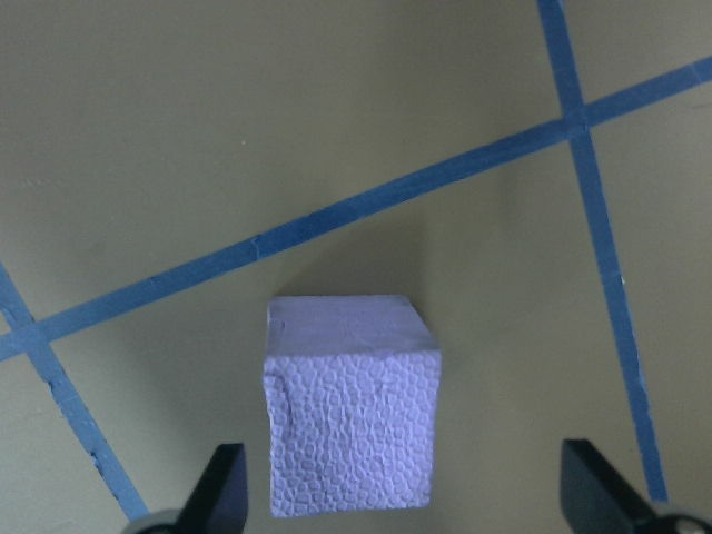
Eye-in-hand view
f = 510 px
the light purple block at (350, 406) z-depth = 0.163 meters
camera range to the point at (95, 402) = 0.218 meters
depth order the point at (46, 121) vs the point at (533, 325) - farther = the point at (533, 325)
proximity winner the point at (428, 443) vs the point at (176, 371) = the point at (428, 443)
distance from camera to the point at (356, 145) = 0.204 meters
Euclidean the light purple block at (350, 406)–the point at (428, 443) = 0.029 meters
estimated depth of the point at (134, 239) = 0.203 meters
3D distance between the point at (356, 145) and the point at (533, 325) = 0.115 meters
